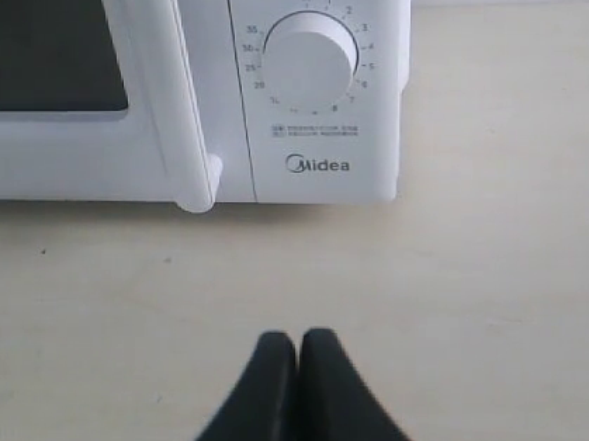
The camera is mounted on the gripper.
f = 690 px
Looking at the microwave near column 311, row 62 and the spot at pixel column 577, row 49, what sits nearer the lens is the microwave near column 311, row 62.
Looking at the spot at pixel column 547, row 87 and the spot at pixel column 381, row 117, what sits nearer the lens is the spot at pixel column 381, row 117.
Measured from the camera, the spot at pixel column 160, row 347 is 33.6 cm away.
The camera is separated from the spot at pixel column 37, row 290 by 37.6 cm.
